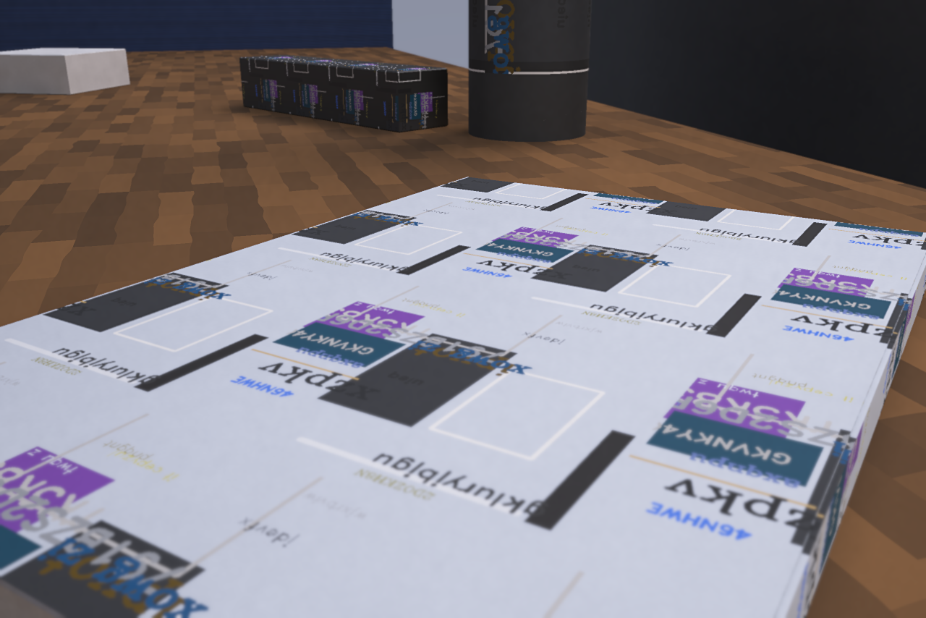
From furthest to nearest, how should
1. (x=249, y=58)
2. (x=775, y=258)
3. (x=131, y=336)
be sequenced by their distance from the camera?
(x=249, y=58) → (x=775, y=258) → (x=131, y=336)

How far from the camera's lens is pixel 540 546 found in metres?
0.112

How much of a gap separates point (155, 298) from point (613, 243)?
12.7 cm

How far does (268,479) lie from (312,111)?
53.0cm

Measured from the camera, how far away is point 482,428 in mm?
143

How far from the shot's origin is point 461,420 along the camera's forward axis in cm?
14.6

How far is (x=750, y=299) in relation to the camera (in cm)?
20.3

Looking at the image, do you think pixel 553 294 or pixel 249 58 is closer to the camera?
pixel 553 294

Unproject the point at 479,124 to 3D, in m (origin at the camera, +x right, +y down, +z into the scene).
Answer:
(0.010, -0.115, 0.535)

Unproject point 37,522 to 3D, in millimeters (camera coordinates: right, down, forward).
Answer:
(-58, 29, 117)

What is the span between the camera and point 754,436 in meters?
0.140

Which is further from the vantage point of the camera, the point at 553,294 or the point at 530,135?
the point at 530,135

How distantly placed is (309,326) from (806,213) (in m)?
0.243

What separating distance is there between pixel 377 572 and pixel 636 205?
0.695ft

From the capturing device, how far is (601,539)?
114 mm

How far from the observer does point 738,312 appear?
0.638 feet

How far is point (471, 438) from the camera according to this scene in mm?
140
